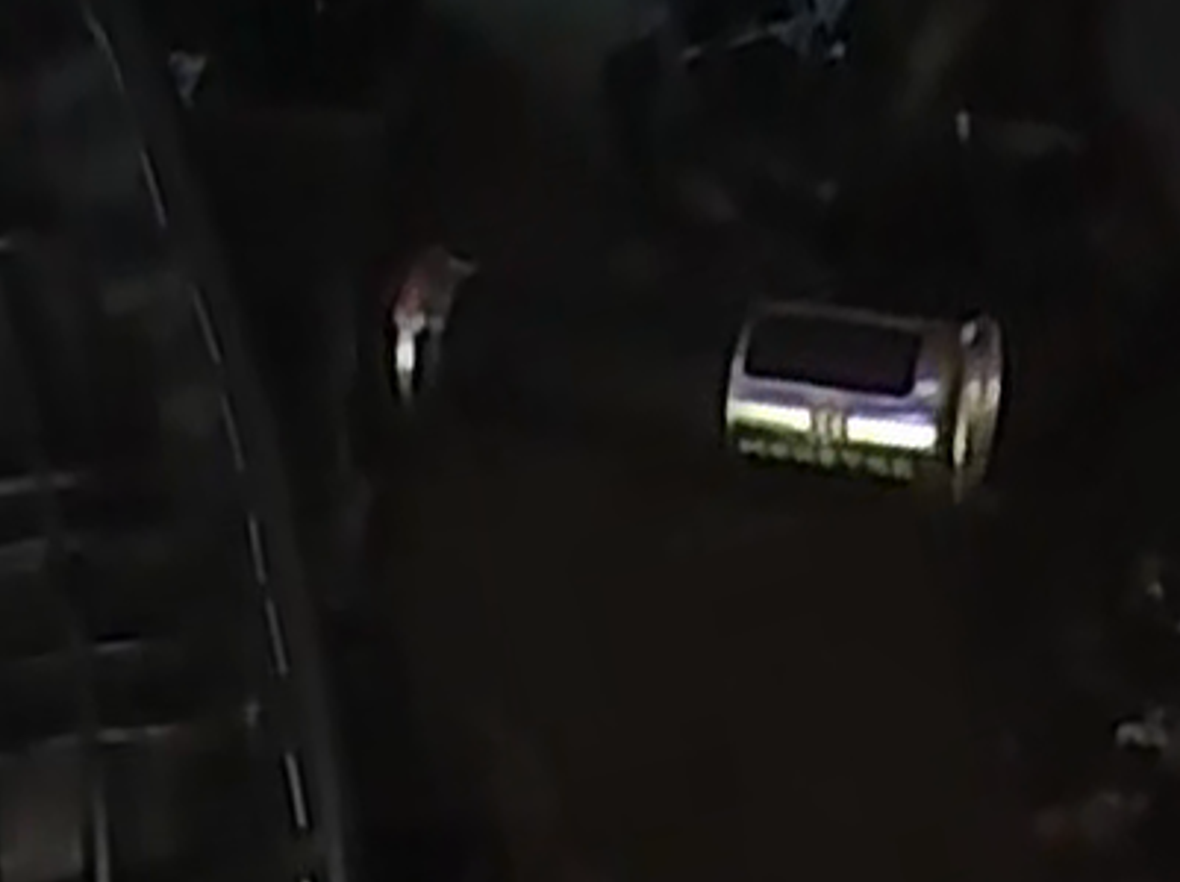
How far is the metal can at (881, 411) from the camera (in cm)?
44.5
